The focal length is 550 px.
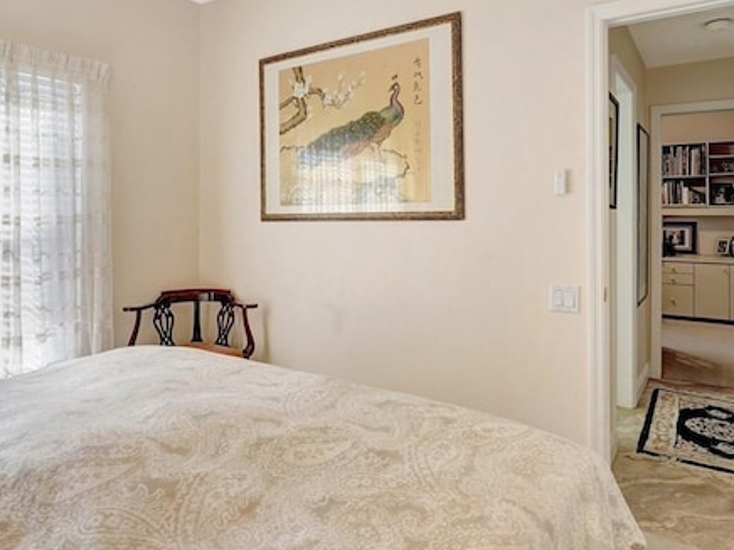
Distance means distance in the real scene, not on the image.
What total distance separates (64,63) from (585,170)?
250 centimetres

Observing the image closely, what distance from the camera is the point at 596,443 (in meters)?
2.32

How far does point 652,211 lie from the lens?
454 cm

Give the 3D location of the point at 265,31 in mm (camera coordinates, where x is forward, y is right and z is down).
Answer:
(3173, -600, -1435)

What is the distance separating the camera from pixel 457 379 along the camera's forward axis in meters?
2.66

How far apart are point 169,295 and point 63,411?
1.83m

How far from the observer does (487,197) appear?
2518mm

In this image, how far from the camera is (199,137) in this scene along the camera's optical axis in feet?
11.4

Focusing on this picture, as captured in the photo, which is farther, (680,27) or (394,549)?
(680,27)

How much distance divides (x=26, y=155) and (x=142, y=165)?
663 mm

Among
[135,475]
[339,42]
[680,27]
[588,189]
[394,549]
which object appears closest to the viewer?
[394,549]

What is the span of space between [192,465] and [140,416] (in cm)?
30

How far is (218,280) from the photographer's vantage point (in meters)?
3.47

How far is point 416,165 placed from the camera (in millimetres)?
2685

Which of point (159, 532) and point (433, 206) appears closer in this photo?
point (159, 532)

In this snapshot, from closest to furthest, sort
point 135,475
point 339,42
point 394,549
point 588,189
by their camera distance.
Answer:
point 394,549 → point 135,475 → point 588,189 → point 339,42

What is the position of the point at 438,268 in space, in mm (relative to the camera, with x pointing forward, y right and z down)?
(2666, 344, -35)

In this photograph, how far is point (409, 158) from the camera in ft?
8.87

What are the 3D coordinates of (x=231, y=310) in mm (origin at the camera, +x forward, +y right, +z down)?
(3344, -831, 214)

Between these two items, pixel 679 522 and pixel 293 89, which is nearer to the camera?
pixel 679 522

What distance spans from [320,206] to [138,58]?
4.44ft

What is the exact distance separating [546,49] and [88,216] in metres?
2.34

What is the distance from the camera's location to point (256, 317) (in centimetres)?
333
